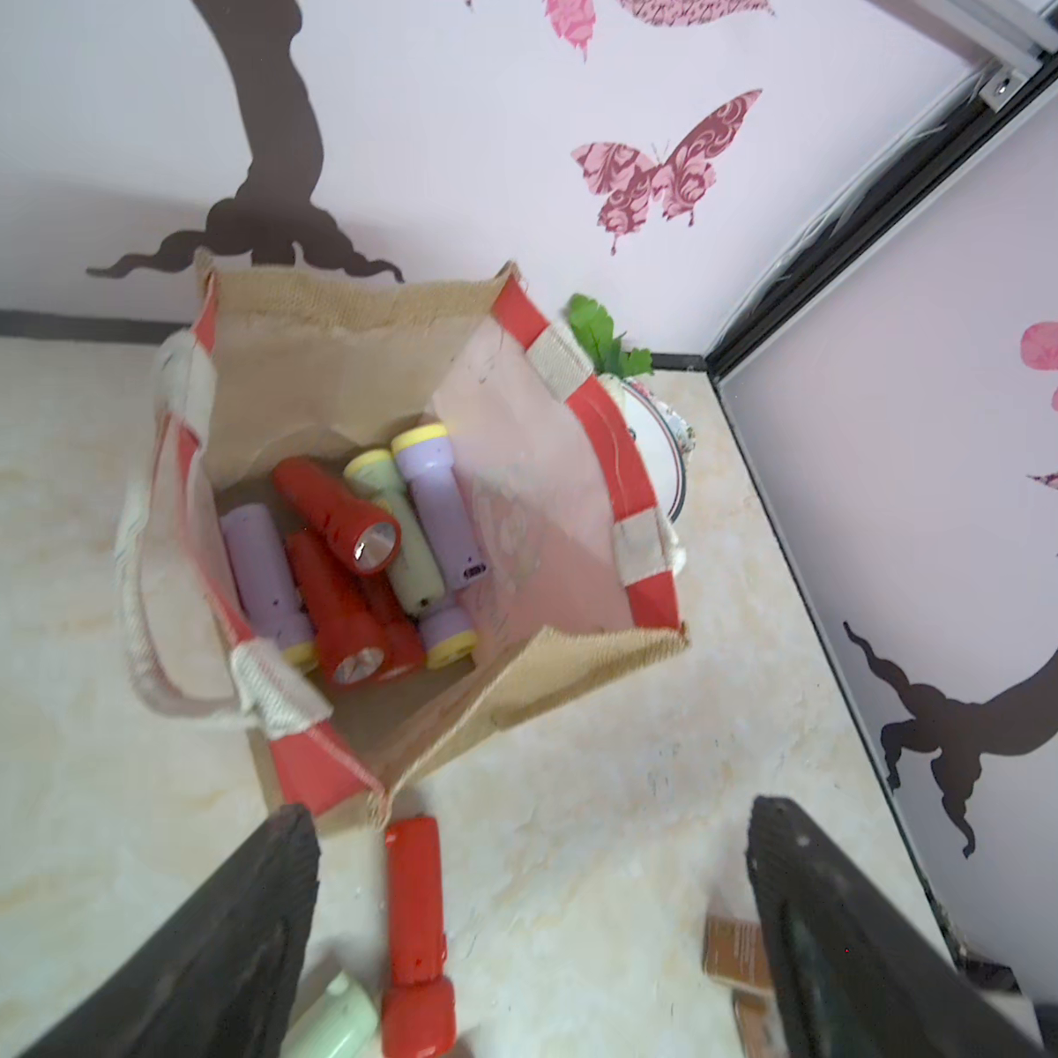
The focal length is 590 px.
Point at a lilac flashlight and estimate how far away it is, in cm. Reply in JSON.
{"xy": [422, 450], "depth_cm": 46.1}
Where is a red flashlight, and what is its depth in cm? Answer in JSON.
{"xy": [346, 629], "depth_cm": 40.6}
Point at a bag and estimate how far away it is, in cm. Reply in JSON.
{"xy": [310, 365], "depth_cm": 34.1}
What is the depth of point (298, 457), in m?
0.44
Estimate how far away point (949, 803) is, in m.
0.68
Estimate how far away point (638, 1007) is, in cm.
45.2
